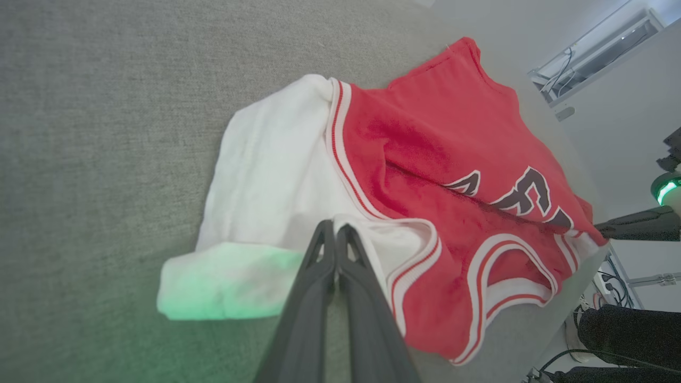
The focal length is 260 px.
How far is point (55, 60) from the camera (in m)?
0.109
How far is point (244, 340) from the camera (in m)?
0.105
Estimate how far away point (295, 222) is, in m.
0.121
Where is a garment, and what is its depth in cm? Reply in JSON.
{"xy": [412, 160], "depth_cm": 17.4}
